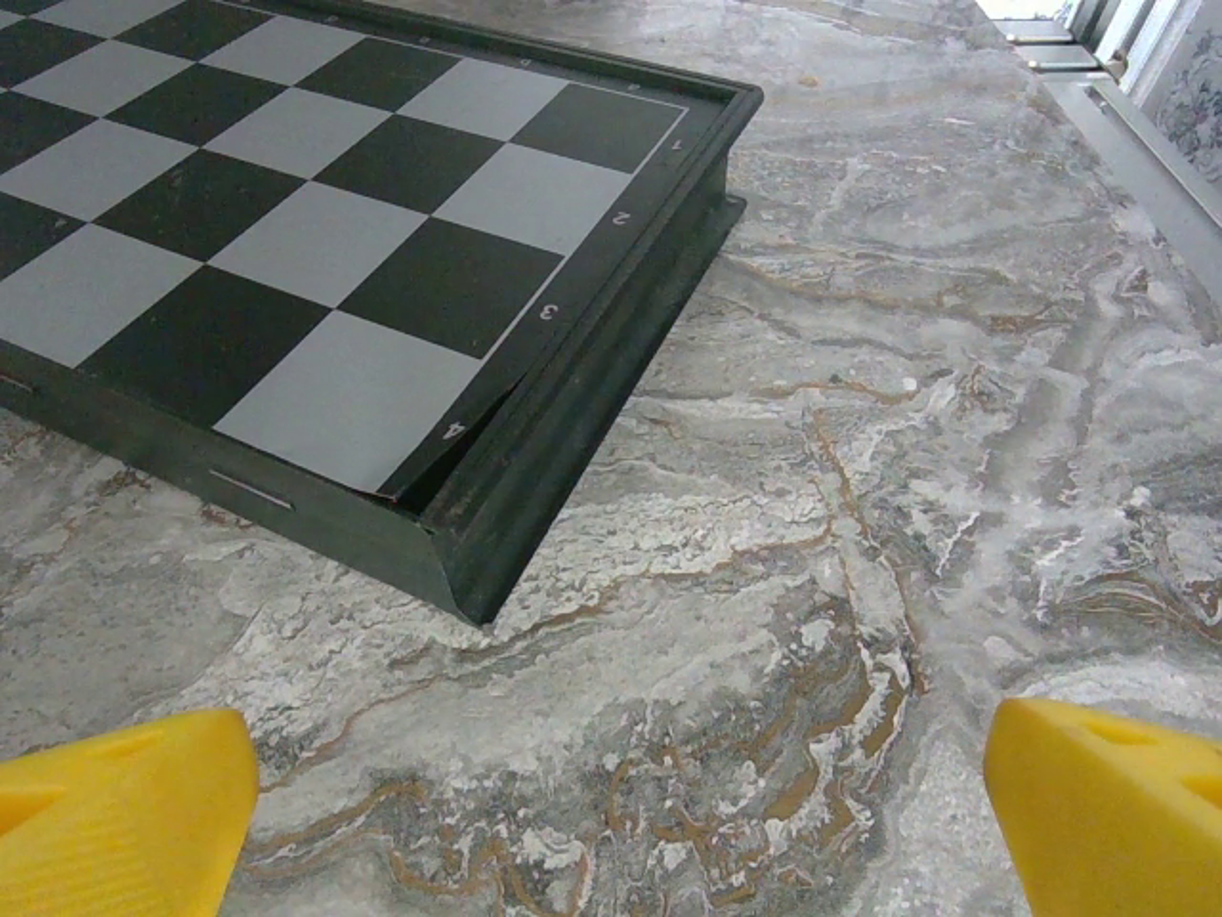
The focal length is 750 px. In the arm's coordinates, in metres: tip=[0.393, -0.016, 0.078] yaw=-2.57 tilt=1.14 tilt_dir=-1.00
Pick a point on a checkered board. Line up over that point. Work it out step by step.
Checkered board: at (308, 230)
Spot straight below the gripper: (621, 855)
Offset right in the picture ≈ -0.078 m
Offset up in the picture ≈ 0.136 m
Picture right, in the arm's axes = (cos(yaw), sin(yaw)) = (cos(-2.57), sin(-2.57)) = (-0.841, -0.541)
Picture up, in the arm's axes = (-sin(yaw), cos(yaw)) = (0.541, -0.841)
Move = offset right · picture right + offset up · picture up = -0.078 · (-0.841, -0.541) + 0.136 · (0.541, -0.841) = (0.139, -0.072) m
Goal = tip + move = (0.393, -0.016) + (0.139, -0.072) = (0.532, -0.088) m
Length of the move = √(0.139² + (-0.072)²) = 0.157 m
Lined up before moving (within 0.02 m)? 0.157 ≥ 0.02, so no
